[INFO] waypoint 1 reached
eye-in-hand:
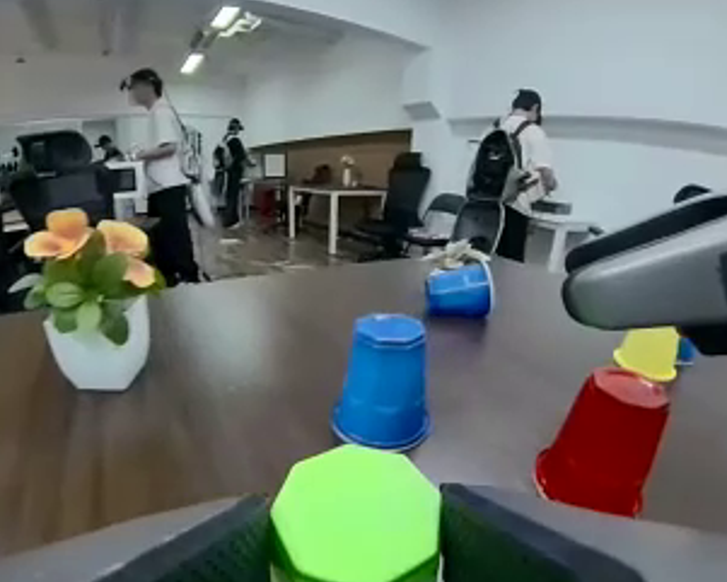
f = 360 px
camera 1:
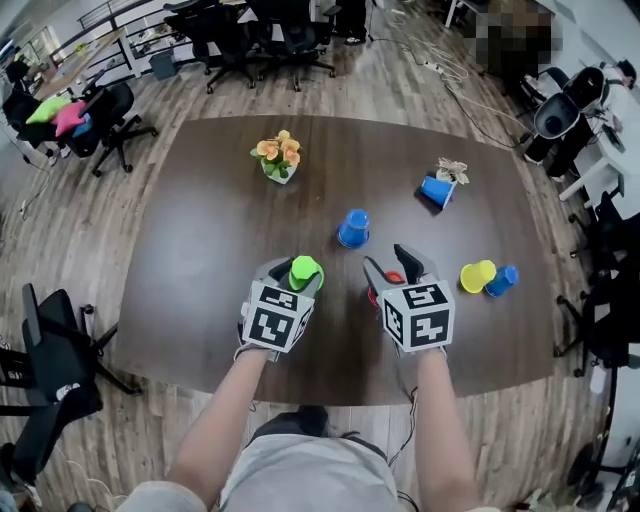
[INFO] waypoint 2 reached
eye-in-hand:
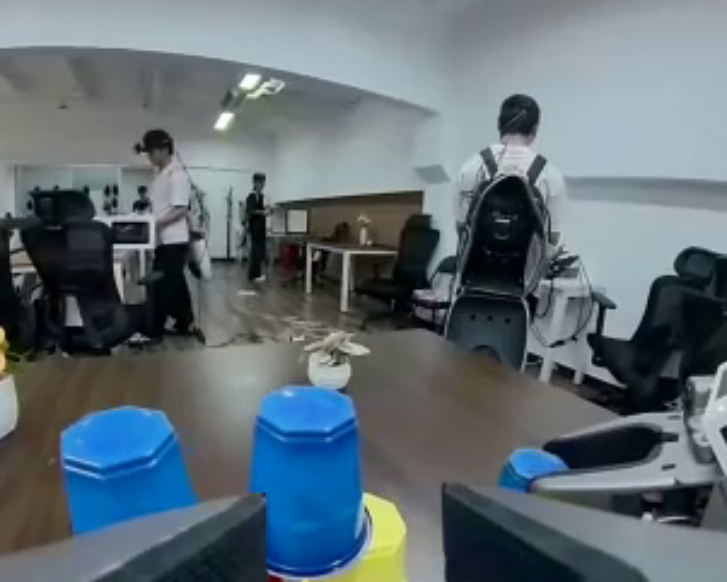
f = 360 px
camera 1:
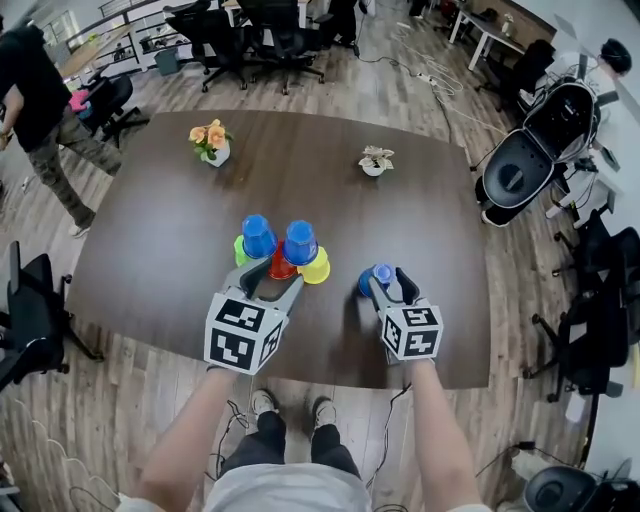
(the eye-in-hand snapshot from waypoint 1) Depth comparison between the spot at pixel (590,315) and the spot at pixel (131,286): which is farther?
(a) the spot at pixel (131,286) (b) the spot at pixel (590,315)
(a) the spot at pixel (131,286)
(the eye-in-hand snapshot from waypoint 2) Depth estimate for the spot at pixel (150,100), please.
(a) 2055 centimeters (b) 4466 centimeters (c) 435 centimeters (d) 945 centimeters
(c) 435 centimeters
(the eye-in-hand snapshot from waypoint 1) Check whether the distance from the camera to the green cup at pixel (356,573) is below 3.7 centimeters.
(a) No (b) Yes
(a) No
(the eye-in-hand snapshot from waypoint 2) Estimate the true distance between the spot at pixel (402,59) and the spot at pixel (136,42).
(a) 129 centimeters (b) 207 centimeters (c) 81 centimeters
(b) 207 centimeters
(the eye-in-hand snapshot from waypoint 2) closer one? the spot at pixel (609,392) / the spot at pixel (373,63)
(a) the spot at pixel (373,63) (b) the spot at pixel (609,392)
(b) the spot at pixel (609,392)
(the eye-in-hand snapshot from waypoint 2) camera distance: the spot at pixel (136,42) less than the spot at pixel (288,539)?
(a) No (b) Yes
(a) No
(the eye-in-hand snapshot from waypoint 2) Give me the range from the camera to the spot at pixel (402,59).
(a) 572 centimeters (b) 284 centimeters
(b) 284 centimeters
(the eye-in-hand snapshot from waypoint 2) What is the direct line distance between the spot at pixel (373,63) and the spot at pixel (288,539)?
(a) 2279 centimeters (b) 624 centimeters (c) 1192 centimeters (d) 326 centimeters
(d) 326 centimeters
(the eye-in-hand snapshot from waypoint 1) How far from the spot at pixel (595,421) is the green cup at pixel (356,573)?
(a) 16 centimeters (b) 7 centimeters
(a) 16 centimeters
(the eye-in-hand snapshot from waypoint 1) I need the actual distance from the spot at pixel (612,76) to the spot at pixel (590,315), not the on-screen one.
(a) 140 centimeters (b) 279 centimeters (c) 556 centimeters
(b) 279 centimeters
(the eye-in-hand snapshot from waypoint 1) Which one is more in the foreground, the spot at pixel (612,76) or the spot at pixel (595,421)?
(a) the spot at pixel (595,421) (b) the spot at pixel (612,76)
(a) the spot at pixel (595,421)
